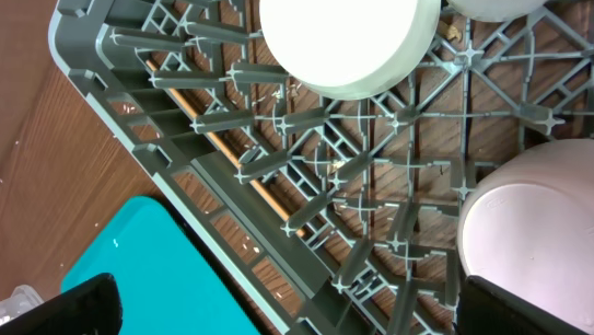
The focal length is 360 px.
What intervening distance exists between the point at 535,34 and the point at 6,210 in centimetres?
75.9

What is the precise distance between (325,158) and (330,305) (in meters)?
0.128

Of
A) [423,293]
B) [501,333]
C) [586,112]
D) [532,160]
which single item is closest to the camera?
[501,333]

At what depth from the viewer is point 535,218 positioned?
18.5 cm

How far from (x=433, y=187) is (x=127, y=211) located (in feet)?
1.179

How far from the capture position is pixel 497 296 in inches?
3.18

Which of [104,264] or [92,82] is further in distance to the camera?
[104,264]

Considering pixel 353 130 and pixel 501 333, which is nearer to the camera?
pixel 501 333

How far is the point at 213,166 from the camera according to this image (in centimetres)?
32.9

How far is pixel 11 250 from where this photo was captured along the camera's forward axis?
0.604 metres

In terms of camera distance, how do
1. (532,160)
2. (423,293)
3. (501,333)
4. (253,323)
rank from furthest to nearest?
(253,323) → (423,293) → (532,160) → (501,333)

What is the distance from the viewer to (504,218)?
0.198 m

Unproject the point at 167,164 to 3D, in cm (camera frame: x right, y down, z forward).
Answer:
(-11.1, -0.2, 30.2)

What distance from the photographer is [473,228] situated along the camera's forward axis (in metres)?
0.215

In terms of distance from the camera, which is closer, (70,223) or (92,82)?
(92,82)

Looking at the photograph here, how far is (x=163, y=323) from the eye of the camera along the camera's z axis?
0.472 metres

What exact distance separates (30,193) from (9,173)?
0.056m

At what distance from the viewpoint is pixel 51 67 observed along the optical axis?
0.458 metres

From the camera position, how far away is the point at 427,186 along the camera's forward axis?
0.294 m

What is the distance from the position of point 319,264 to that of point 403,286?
0.075 meters

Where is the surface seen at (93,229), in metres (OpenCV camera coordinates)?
(-0.289, 0.088, 0.495)

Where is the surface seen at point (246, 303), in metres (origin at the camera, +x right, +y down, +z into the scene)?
(-0.058, 0.156, 0.406)

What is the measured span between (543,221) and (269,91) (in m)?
0.236
